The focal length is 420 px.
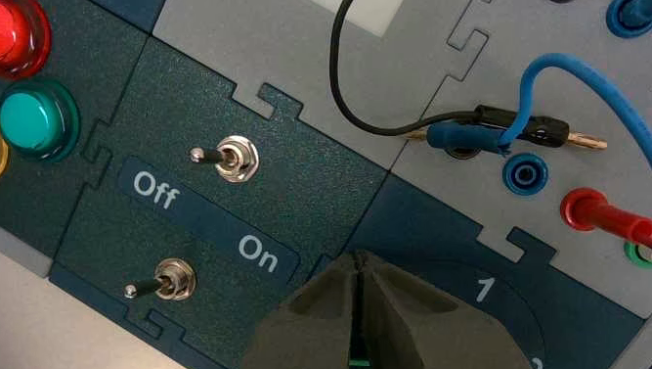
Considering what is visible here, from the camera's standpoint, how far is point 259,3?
14.4cm

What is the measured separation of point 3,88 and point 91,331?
7.03 inches

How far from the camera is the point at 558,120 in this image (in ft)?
0.416

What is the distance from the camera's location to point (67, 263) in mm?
168

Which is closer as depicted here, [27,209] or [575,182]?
[575,182]

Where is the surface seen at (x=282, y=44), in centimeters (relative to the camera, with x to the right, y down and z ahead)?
(-1.5, -4.8, 14.5)

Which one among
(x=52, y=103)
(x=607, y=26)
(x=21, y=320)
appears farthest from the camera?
(x=21, y=320)

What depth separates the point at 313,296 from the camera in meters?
0.098

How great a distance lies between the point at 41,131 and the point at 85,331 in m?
0.179

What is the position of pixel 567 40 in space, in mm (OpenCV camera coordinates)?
(76, -45, 130)

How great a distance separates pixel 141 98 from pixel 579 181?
15.5cm

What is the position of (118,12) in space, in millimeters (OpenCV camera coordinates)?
(-75, -63, 152)

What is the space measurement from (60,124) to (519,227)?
169mm

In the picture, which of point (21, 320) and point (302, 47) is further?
point (21, 320)

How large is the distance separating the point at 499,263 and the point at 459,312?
0.205 ft

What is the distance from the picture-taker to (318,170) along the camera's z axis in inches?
5.80

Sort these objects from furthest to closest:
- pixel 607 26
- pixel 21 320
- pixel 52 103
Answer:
1. pixel 21 320
2. pixel 52 103
3. pixel 607 26

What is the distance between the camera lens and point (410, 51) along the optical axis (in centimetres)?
13.8

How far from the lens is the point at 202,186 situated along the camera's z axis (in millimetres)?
155

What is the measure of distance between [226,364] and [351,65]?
0.123 meters

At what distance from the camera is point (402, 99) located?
0.140 meters

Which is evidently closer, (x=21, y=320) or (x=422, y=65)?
(x=422, y=65)

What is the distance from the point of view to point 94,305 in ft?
0.555
